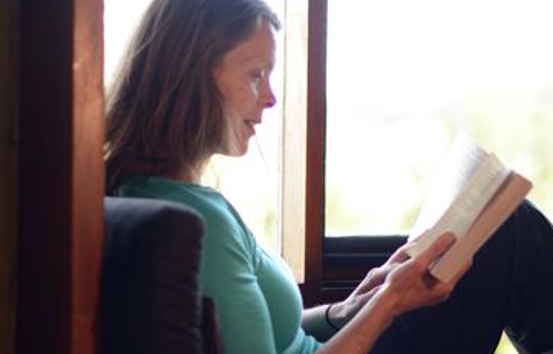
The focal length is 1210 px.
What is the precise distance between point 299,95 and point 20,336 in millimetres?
1245

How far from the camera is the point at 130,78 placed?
1.92 meters

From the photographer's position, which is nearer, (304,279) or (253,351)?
(253,351)

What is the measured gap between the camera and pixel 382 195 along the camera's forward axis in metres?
2.89

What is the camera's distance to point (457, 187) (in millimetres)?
1902

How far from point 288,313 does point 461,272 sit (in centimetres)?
27

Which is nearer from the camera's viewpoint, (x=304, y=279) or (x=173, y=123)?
(x=173, y=123)

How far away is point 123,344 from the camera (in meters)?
1.55

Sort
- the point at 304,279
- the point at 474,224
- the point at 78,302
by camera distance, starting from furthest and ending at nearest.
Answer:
1. the point at 304,279
2. the point at 474,224
3. the point at 78,302

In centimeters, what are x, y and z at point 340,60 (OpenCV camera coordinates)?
(15, -27, 285)

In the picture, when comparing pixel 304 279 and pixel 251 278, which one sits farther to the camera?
pixel 304 279

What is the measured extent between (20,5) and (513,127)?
166cm

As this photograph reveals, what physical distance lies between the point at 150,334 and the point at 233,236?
0.86 feet

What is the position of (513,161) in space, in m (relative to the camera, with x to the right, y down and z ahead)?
(0.60, -0.04, 3.01)

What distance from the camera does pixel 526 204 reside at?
220cm

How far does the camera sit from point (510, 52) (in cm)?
300

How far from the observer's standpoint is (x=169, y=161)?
1.85 metres

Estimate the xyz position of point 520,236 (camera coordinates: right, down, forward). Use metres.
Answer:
(0.44, 0.11, 2.16)

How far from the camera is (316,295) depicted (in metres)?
2.70

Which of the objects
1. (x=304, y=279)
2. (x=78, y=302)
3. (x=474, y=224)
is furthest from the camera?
(x=304, y=279)

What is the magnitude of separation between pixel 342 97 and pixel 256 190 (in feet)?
0.99

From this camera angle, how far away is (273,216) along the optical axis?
111 inches

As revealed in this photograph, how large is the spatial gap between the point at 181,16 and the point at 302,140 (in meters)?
0.83
